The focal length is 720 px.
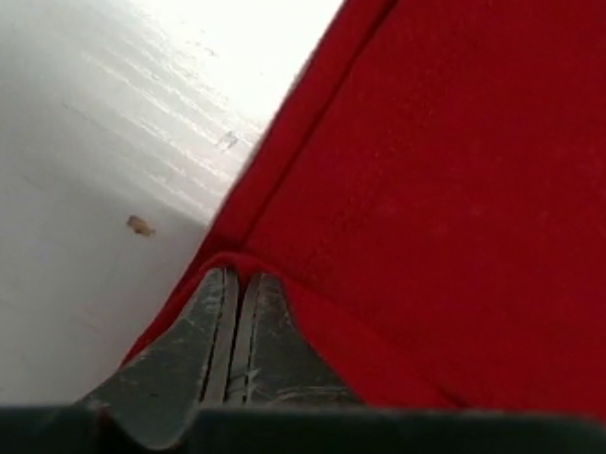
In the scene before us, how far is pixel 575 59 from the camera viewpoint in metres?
0.183

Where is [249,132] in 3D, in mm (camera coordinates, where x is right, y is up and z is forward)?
(-13, 23, 169)

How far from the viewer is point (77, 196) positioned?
0.539 ft

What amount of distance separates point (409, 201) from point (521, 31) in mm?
50

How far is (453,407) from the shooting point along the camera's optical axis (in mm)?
212

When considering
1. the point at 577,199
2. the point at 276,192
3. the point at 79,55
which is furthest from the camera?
the point at 577,199

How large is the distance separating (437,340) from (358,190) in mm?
52

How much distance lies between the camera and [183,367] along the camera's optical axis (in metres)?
0.093

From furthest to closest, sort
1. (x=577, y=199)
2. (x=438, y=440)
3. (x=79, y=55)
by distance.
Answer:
(x=577, y=199) > (x=79, y=55) > (x=438, y=440)

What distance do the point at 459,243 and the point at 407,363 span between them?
38 mm

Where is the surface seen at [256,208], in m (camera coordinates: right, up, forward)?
(-0.012, 0.005, 0.176)

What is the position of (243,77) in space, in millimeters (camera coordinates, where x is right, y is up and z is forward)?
(-14, 35, 164)

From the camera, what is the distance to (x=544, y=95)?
184 mm

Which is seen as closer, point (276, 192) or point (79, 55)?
point (79, 55)

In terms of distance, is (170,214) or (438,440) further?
(170,214)

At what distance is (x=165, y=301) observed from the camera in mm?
179

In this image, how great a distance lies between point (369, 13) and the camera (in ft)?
0.545

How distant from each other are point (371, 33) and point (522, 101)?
0.045m

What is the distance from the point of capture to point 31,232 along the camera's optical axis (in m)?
0.165

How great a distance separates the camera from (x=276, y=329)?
0.357 feet

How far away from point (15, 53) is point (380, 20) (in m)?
0.082

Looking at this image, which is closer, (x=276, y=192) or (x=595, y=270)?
(x=276, y=192)

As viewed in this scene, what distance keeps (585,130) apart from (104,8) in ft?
0.411
